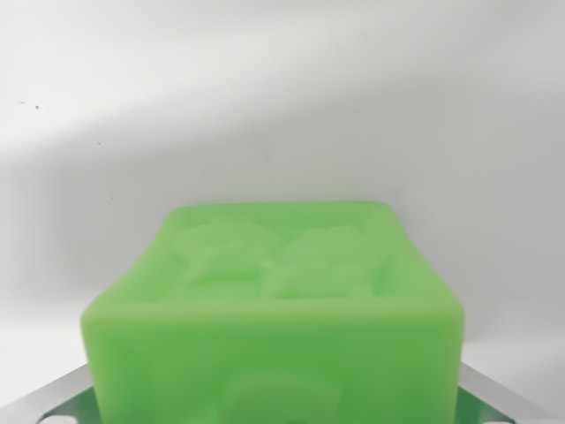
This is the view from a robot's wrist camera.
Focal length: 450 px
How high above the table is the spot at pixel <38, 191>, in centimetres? Approx. 0.0 centimeters
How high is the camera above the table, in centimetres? Approx. 11.0 centimeters
